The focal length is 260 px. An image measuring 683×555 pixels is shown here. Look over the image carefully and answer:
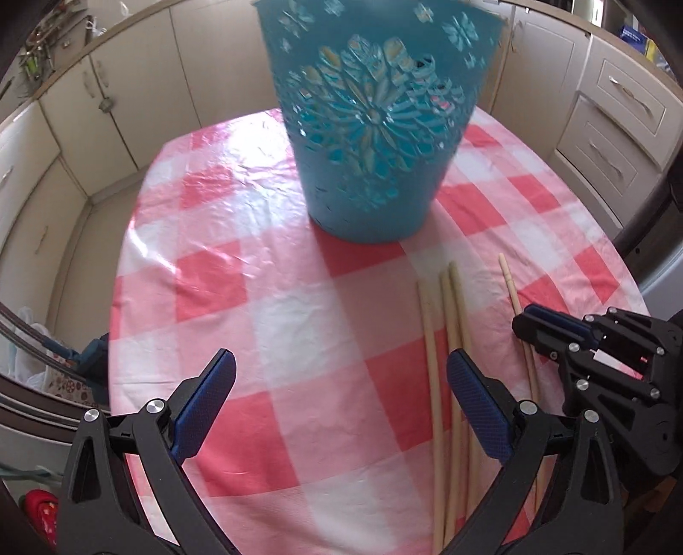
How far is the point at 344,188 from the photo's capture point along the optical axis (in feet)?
0.463

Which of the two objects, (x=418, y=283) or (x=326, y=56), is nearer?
(x=326, y=56)

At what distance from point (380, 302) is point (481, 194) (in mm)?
153

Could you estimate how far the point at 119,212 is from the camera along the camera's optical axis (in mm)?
837

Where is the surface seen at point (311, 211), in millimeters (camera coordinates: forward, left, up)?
(186, 20, 47)

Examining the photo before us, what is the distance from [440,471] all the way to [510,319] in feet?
0.350

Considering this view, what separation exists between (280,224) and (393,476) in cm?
18.3

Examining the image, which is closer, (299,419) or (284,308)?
(299,419)

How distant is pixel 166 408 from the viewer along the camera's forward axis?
0.204 feet

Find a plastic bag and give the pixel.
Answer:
(25,354)

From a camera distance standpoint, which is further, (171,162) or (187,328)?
(171,162)

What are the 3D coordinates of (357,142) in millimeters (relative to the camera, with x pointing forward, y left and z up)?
(110, -8, 62)

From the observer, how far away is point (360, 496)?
0.099 metres

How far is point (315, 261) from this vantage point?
0.176 metres

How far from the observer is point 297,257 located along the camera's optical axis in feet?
0.582

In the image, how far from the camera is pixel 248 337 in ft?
0.482

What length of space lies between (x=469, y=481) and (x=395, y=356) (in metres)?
0.089

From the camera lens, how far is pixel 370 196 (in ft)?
0.461
